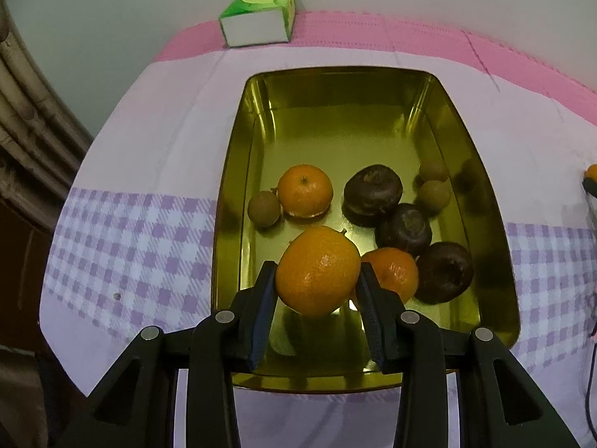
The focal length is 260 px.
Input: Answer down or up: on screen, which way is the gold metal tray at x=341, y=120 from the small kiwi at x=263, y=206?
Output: Up
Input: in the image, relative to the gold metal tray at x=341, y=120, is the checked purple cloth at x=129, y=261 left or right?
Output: Left
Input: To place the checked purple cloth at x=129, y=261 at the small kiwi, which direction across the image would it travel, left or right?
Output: Right
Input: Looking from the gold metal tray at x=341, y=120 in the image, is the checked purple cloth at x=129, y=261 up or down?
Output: Down
